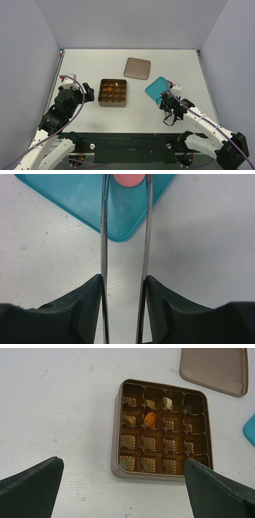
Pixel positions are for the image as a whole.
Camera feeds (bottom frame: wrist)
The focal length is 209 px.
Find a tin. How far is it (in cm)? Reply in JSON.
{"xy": [117, 437], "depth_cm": 37.2}
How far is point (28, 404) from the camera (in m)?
0.40
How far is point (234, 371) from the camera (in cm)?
55.0
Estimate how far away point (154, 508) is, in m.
0.39
